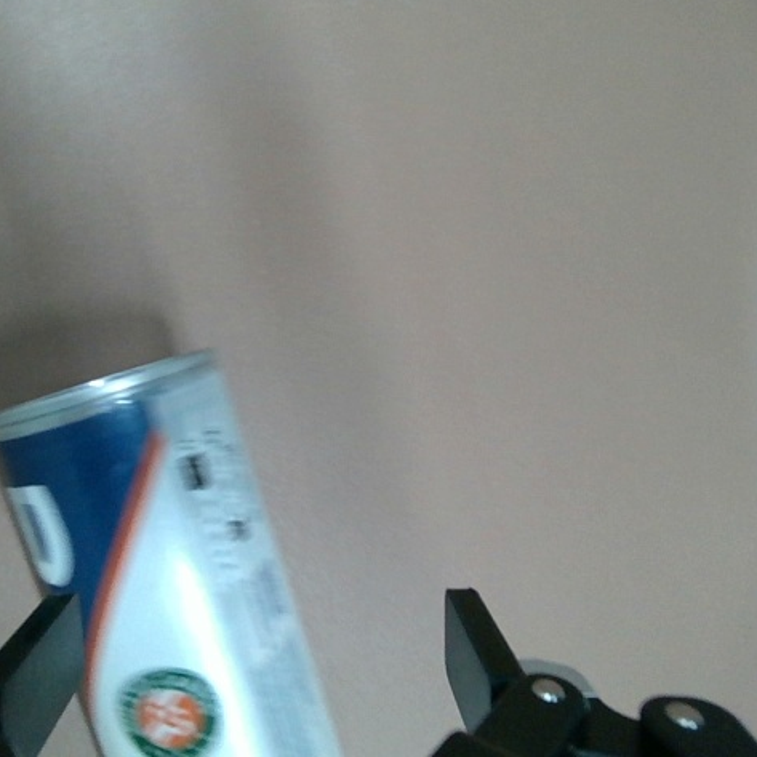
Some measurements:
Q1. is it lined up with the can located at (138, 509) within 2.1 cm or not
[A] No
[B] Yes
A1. A

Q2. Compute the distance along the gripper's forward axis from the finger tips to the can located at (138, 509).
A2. 15 mm

